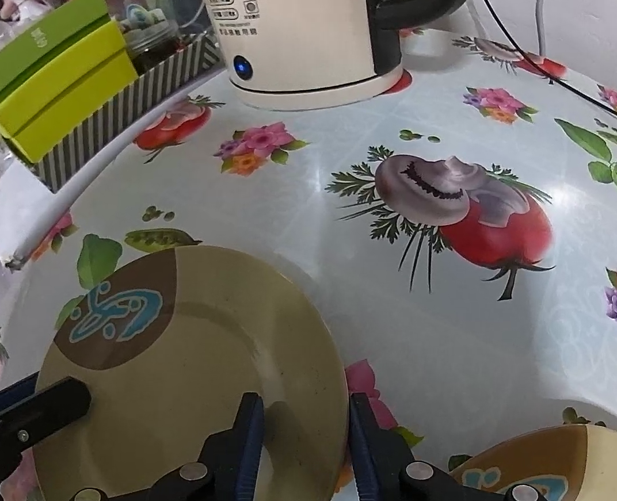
What distance is pixel <506, 309> from the camera at?
1. 0.372 m 2. 0.135 m 3. 0.224 m 4. 0.618 m
2. 0.135 m
I want to know how far pixel <170, 176> is from the camera.
1. 0.383 m 2. 0.652 m 3. 0.225 m 4. 1.111 m
3. 0.225 m
For this image, determine the depth of pixel <482, 272>.
1. 0.147 m 2. 0.104 m 3. 0.209 m
1. 0.147 m
Tell me how far it is between pixel <562, 407> and pixel <482, 272>.
1. 0.300 m 2. 0.070 m 3. 0.145 m
2. 0.070 m
Is pixel <385, 35> more than 0.4 m from where the picture was taken?
1. No 2. Yes
1. No
